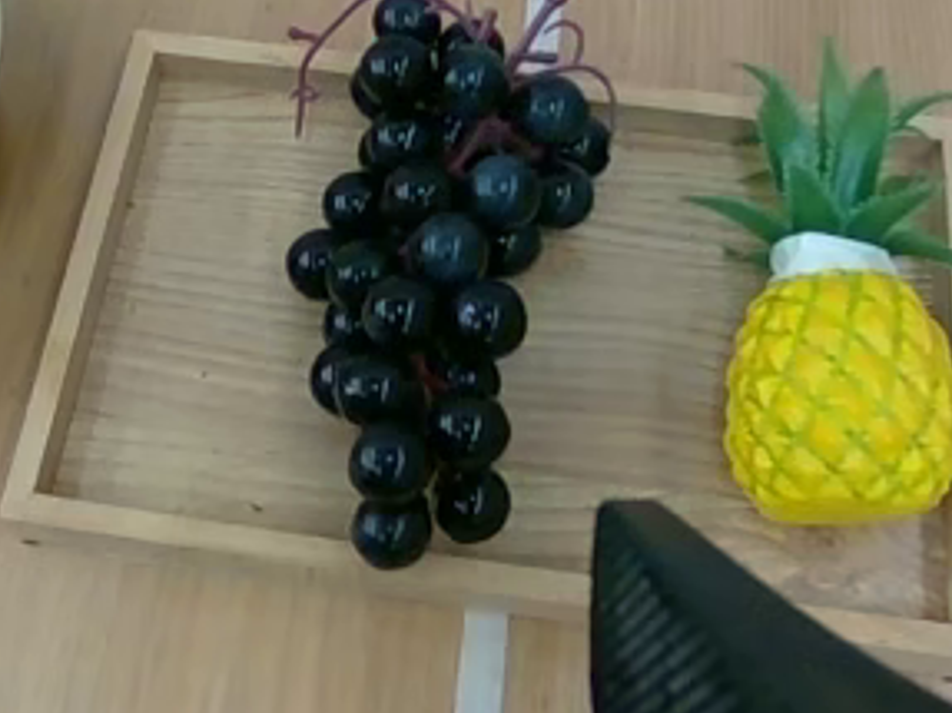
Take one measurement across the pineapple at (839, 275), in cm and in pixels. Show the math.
True size ≈ 11.8 cm
Edge pixels: (821, 82), (862, 518)
Size in the image = √((862 − 821)² + (518 − 82)²) = 438 px
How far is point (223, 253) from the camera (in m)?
0.394
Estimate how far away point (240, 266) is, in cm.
39.1
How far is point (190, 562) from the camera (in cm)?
35.8
